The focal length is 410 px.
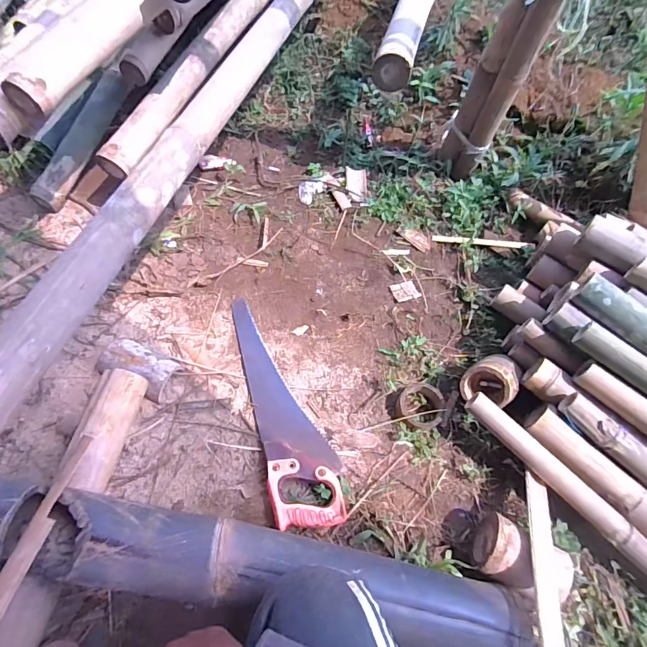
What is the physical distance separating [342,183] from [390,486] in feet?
2.407

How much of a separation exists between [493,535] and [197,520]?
428 millimetres

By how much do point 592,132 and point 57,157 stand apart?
128.3 cm

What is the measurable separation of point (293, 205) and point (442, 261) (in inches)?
15.28

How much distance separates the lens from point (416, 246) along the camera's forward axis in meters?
0.986

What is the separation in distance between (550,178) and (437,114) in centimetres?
39.5

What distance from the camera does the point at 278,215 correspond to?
39.37 inches

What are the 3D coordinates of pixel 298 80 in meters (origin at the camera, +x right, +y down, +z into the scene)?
(-0.075, -0.738, 1.249)

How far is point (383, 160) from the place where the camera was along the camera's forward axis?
3.629 ft

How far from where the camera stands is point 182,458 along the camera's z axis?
69.6 cm

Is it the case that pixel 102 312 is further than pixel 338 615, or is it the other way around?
pixel 102 312

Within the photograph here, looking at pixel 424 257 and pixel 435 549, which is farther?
pixel 424 257

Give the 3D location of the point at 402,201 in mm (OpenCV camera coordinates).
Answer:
(196, -305, 1025)

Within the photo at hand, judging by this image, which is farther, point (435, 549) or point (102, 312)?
point (102, 312)

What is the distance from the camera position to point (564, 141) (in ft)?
3.302

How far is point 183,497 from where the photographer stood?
0.669 metres

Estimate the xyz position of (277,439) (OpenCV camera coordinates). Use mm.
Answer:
(-79, 202, 713)

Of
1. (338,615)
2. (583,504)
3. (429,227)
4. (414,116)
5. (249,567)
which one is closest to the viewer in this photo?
(338,615)

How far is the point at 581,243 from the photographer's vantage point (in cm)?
78.5

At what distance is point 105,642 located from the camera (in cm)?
56.3

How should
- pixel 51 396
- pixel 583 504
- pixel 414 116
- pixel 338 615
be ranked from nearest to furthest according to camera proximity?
pixel 338 615 < pixel 583 504 < pixel 51 396 < pixel 414 116

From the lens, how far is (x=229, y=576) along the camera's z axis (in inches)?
19.52

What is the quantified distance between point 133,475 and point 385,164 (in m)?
0.928
